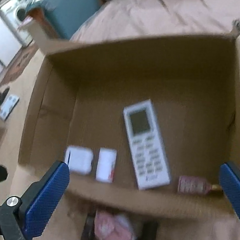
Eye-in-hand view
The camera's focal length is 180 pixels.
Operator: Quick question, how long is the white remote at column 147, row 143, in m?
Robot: 0.122
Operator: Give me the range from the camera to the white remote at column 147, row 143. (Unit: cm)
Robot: 24.3
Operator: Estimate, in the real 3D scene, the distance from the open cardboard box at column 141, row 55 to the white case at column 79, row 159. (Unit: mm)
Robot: 187
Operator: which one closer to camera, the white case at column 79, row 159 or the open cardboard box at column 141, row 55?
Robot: open cardboard box
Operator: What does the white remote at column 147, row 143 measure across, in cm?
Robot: 4.8
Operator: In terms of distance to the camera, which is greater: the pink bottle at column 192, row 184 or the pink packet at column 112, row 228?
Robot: pink bottle
